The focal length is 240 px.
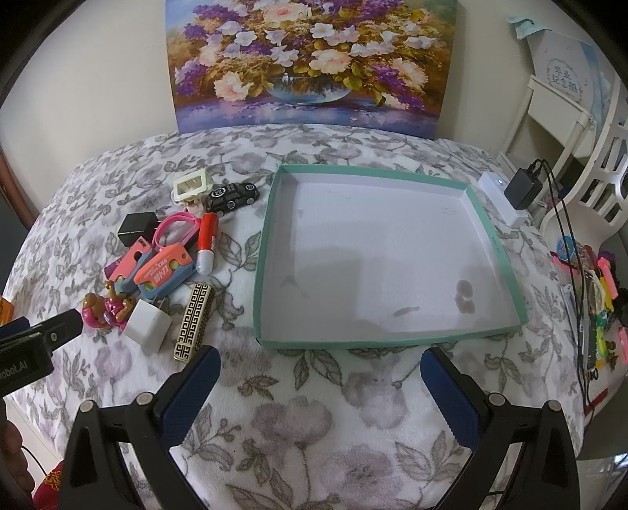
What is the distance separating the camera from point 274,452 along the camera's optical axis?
0.533 feet

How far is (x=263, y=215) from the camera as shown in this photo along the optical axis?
29.3 cm

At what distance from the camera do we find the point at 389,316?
0.229m

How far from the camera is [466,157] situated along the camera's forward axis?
41.7cm

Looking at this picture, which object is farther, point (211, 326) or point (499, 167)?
point (499, 167)

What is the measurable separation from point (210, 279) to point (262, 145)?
0.900ft

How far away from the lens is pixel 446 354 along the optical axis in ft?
0.690

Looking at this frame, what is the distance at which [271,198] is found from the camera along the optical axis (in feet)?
0.896

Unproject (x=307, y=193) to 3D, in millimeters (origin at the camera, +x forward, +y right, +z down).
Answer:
(311, -14, -110)

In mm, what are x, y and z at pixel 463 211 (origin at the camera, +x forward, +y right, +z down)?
(314, 224, -100)

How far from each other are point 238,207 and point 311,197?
0.098 metres

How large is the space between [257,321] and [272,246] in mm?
95

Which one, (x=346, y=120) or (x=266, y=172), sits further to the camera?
(x=346, y=120)

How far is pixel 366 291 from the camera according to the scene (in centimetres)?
24.1

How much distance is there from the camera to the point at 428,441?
16.6cm

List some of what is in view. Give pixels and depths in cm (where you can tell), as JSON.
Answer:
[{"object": "black toy car", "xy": [232, 197], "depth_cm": 28.3}, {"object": "black adapter", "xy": [523, 188]}, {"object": "teal-rimmed tray", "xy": [392, 255], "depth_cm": 26.5}, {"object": "flower painting", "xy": [311, 59]}, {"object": "white charger", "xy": [147, 325], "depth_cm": 18.8}, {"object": "gold patterned lighter", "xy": [195, 321], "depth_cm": 20.5}]

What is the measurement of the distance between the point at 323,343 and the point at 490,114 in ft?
2.258

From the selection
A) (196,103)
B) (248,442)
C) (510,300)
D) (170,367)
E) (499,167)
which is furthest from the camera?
(499,167)
